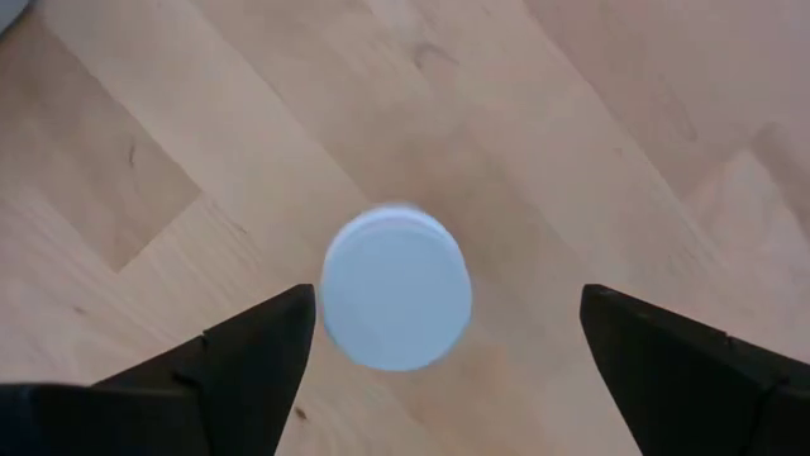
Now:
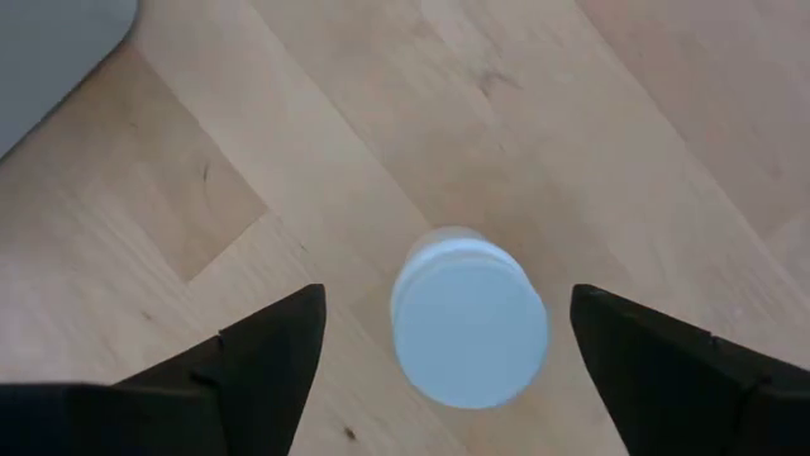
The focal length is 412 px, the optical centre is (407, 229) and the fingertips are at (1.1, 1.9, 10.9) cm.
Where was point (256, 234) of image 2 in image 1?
[190, 219]
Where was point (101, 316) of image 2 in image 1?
[25, 314]
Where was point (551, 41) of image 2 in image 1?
[483, 15]
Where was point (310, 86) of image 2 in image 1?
[239, 63]
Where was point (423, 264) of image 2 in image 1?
[352, 232]
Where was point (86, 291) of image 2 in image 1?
[9, 289]
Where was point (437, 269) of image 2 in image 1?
[365, 236]
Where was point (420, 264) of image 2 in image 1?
[349, 232]
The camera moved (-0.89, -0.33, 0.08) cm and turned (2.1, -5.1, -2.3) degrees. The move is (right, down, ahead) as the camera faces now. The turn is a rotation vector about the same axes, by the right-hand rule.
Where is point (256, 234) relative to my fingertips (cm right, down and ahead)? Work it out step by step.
Same point in image 1: (190, 219)
Lens distortion: small
Without the rotation = (190, 219) rotated by (-2.1, 5.1, 2.3) degrees = (235, 227)
Shift in x = 235 - 256 = -21 px
Pixels from centre = 235 - 407 = -172 px
Depth = (focal length * move right - pixels from centre * move ahead) / shift = (412 * (-0.89) - (-172) * 0.08) / (-21) = (-366.68 - (-13.76)) / (-21) = -352.92 / (-21) = 16.8 cm
Right of the camera = (x - centre x) * depth / focal length = (256 - 407) * 16.8 / 412 = -6.2 cm
Down from the camera = (y - centre y) * depth / focal length = (234 - 229) * 16.8 / 412 = 0.2 cm
Offset = (right, down, depth) - fingertips = (-6.2, 0.2, 16.8) - (1.1, 1.9, 10.9) = (-7.3, -1.7, 5.9) cm
Between the fingers? no
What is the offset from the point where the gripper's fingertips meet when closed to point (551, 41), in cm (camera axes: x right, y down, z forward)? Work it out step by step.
Same point in image 1: (483, 15)
Lens distortion: small
Without the rotation = (483, 15) rotated by (-2.1, 5.1, 2.3) degrees = (528, 33)
Shift in x = 528 - 551 = -23 px
Pixels from centre = 528 - 407 = 121 px
Depth = (focal length * move right - pixels from centre * move ahead) / shift = (412 * (-0.89) - 121 * 0.08) / (-23) = (-366.68 - 9.68) / (-23) = -376.36 / (-23) = 16.4 cm
Right of the camera = (x - centre x) * depth / focal length = (551 - 407) * 16.4 / 412 = 5.7 cm
Down from the camera = (y - centre y) * depth / focal length = (41 - 229) * 16.4 / 412 = -7.5 cm
Offset = (right, down, depth) - fingertips = (5.7, -7.5, 16.4) - (1.1, 1.9, 10.9) = (4.6, -9.4, 5.5) cm
Between the fingers? no
